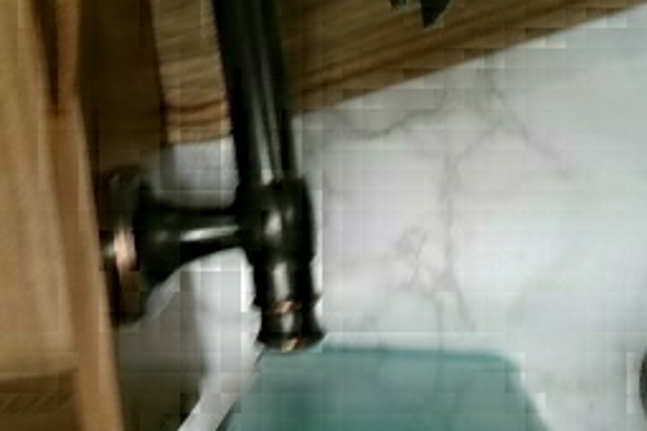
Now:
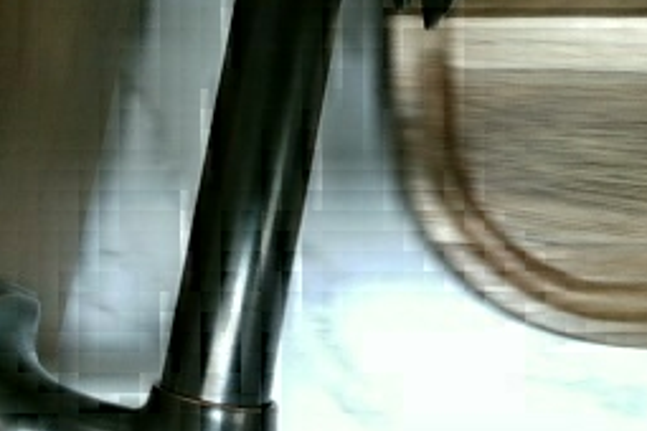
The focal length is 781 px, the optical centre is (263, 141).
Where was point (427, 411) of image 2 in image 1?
hidden
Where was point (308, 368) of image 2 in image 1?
hidden
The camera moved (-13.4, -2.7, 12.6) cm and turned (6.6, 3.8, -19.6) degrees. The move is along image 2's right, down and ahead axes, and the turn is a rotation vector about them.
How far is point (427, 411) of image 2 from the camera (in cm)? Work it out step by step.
Match in image 1: hidden, so can't triangulate
Depth by eye ≈ 22.0 cm
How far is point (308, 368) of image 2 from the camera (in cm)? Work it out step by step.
Match in image 1: hidden, so can't triangulate
Depth by eye ≈ 22.4 cm
